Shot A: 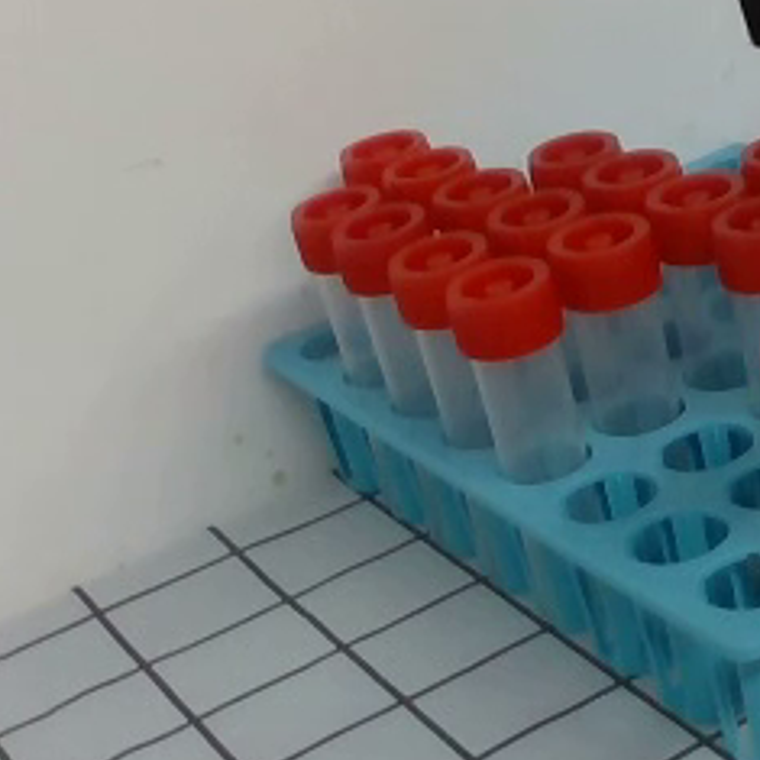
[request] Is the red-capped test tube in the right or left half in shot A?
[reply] right
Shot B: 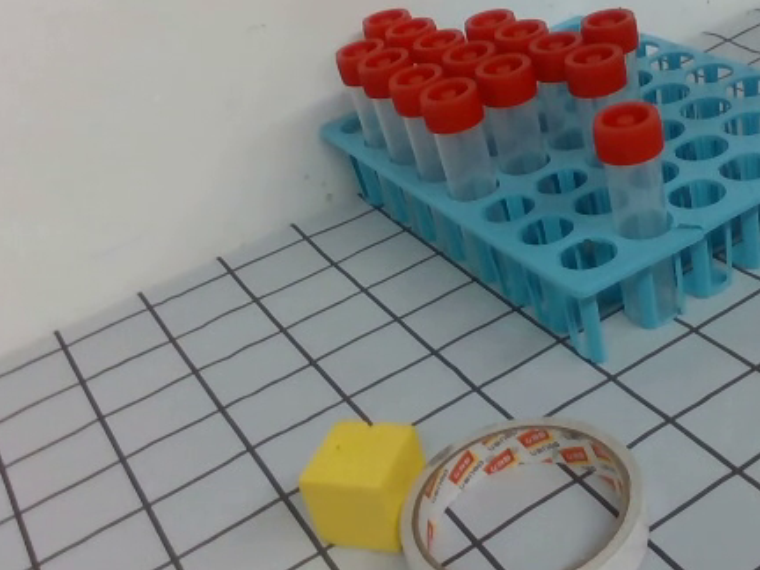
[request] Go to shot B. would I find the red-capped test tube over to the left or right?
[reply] right
